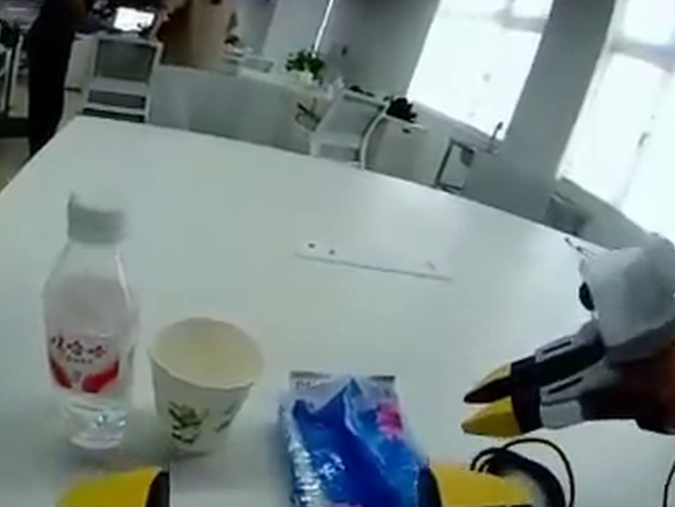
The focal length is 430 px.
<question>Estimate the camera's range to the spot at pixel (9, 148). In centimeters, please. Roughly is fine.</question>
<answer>Roughly 252 cm.</answer>
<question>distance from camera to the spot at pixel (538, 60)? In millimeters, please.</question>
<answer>Roughly 2984 mm.</answer>
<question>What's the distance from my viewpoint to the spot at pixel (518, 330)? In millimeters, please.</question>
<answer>Roughly 656 mm.</answer>
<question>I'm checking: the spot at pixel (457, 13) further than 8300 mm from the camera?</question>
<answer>Nope.</answer>
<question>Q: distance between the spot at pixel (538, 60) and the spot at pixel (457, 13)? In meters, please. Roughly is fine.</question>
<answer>Roughly 1.48 m.</answer>
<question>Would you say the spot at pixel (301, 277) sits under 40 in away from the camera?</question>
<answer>Yep.</answer>
